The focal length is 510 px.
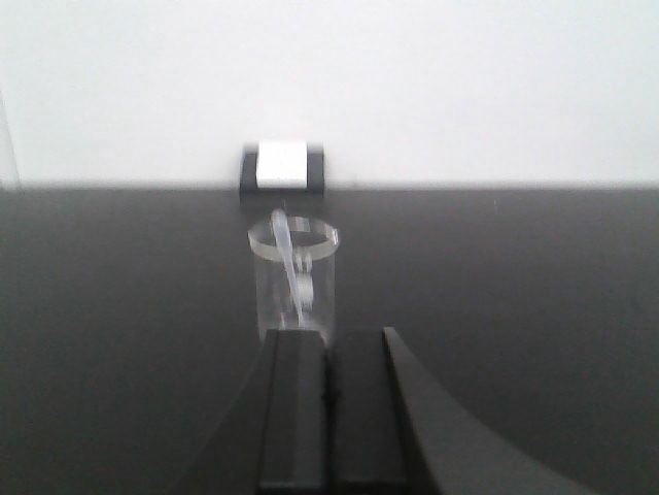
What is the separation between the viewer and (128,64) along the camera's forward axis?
878mm

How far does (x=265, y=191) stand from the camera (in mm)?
871

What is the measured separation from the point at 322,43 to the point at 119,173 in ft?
1.44

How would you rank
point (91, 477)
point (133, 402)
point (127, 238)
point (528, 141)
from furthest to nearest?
point (528, 141)
point (127, 238)
point (133, 402)
point (91, 477)

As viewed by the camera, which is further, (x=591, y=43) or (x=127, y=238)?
(x=591, y=43)

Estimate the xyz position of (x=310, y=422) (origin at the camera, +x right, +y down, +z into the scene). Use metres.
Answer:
(-0.003, 0.032, 0.084)

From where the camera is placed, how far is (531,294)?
54.0 centimetres

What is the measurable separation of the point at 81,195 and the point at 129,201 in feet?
0.32

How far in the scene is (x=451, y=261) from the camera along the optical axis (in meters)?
0.62

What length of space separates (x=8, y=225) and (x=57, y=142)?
238 mm

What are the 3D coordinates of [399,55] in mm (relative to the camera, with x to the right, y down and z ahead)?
(120, -300, 870)

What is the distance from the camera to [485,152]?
0.93 m

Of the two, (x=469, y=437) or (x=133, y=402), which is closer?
(x=469, y=437)

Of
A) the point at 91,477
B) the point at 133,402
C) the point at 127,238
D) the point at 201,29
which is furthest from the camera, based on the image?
the point at 201,29

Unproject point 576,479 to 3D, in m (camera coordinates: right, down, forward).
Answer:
(0.152, 0.153, 0.315)

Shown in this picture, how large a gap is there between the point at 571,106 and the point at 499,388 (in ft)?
2.21

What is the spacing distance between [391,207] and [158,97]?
17.88 inches

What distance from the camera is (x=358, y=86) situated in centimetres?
88.9

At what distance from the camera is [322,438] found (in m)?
0.08

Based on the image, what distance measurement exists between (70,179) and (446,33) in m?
0.72

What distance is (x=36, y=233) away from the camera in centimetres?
71.6

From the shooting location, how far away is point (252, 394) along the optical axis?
0.302 feet
